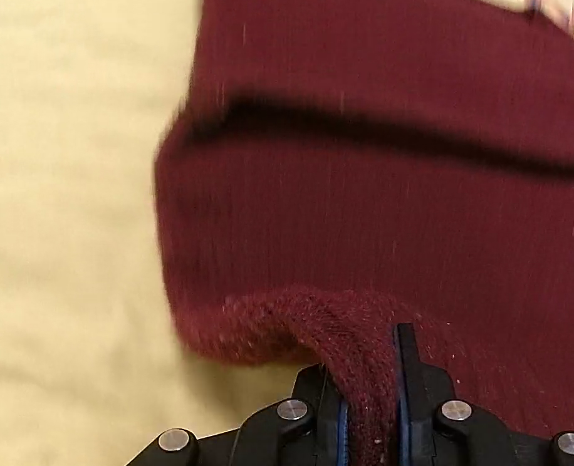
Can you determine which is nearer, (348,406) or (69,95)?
(348,406)

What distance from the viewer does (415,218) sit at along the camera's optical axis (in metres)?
0.222

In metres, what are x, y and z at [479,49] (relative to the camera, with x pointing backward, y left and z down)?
(-0.282, -0.162, -0.165)

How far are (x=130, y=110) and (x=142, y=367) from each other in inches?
6.32

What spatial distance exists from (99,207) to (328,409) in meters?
0.189

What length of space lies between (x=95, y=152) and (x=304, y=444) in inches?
8.66

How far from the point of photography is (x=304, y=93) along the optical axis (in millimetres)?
232

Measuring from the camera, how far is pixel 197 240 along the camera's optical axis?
0.655 feet

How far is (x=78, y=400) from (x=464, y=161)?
0.937ft

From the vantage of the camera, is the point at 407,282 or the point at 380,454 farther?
the point at 407,282

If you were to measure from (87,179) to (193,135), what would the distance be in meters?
0.075

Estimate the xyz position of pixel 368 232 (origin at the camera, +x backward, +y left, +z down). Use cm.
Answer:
(-21.4, -4.6, 0.0)

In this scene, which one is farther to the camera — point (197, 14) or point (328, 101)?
point (197, 14)

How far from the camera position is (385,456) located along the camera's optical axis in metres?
0.078

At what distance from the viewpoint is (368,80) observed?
24.5 centimetres

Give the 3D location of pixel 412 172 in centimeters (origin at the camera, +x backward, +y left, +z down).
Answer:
(-23.2, -7.8, -3.8)

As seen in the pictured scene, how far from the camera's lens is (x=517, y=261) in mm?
224

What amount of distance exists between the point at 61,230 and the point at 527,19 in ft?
1.577

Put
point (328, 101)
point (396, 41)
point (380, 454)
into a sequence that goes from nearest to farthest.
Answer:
point (380, 454) < point (328, 101) < point (396, 41)

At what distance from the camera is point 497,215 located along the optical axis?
232mm

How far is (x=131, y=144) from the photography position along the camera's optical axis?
0.230 meters

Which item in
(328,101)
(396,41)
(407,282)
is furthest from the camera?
(396,41)

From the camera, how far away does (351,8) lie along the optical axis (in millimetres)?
270
